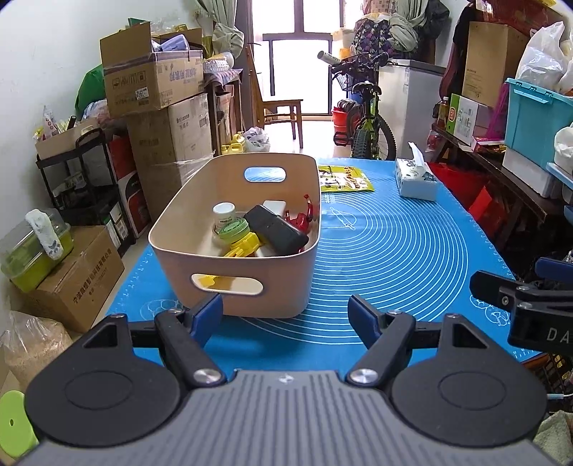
In terms of distance to the camera, which is greater: the point at (299, 55) or the point at (449, 342)? Reply in plain English.

The point at (299, 55), by depth.

What's the distance from my viewpoint to the point at (202, 129), in inches? Reply in plain English.

Maybe 50 in.

Depth of the point at (306, 220) from the viewer, in inches? Reply in plain English.

About 18 in from the camera.

